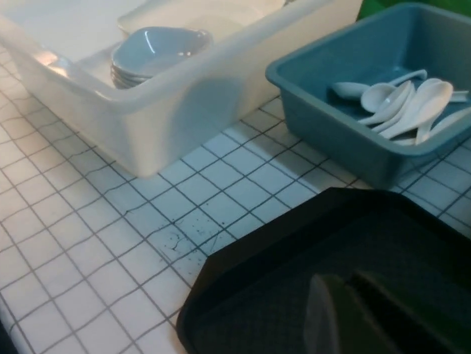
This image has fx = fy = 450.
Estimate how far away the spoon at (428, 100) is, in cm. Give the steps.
Actual size ≈ 9.2 cm
Opposite edges: (401, 133), (445, 82)
Size in the image = sqrt((445 - 401)^2 + (133 - 82)^2) = 67 px
Depth = focal length * actual size / size in the image = 450 * 9.2 / 67 = 61.8 cm
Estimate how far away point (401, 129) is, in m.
0.587
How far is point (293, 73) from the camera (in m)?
0.608
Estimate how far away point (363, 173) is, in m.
0.546
